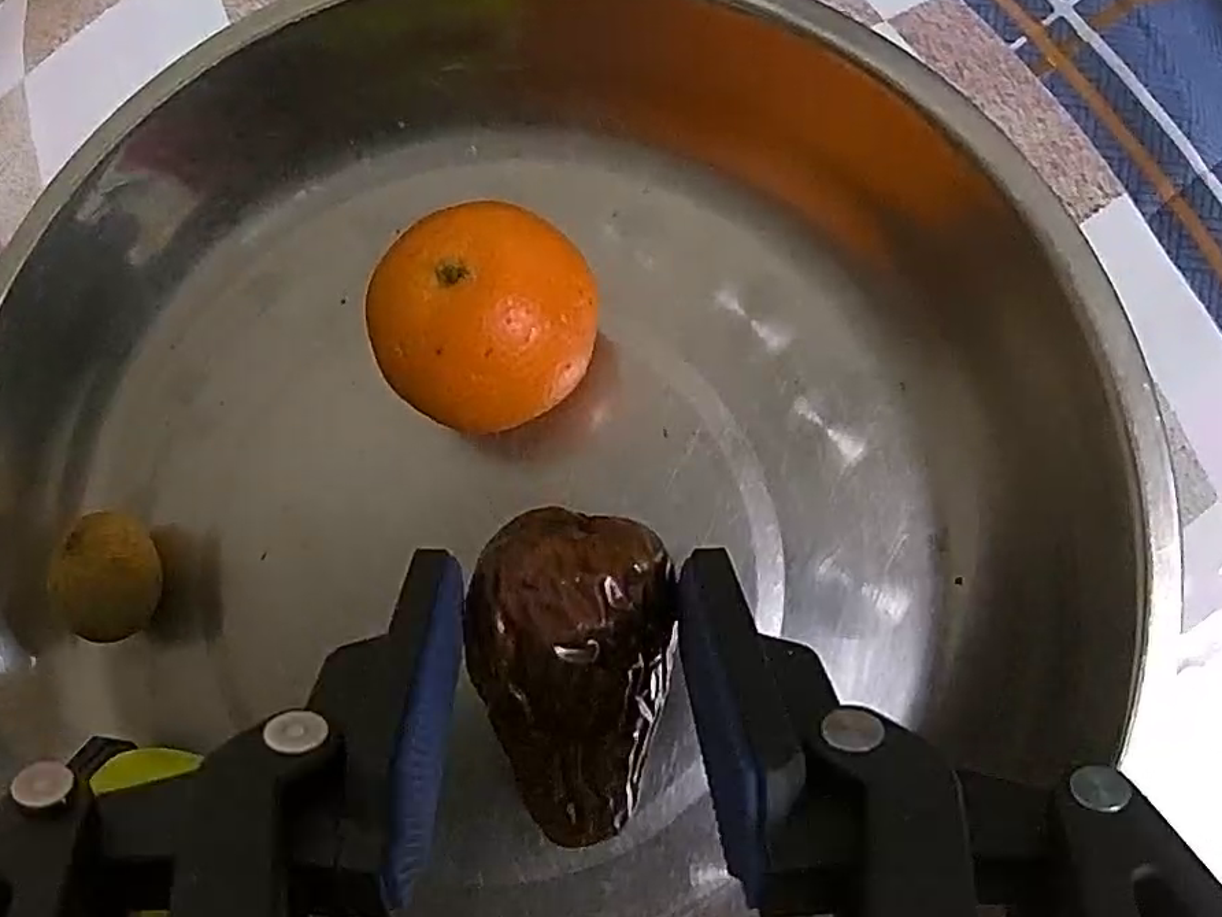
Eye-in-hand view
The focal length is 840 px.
### From the camera's view, a person staring at the small dull olive-brown fruit at pixel column 103, row 573 hears 'look at the round orange at pixel column 484, row 317'. Which way do they turn, left or right?
Right.

### When swapping the small dull olive-brown fruit at pixel column 103, row 573 and the round orange at pixel column 484, row 317, which object travels toward the right of the frame: the small dull olive-brown fruit at pixel column 103, row 573 or the round orange at pixel column 484, row 317?
The small dull olive-brown fruit.

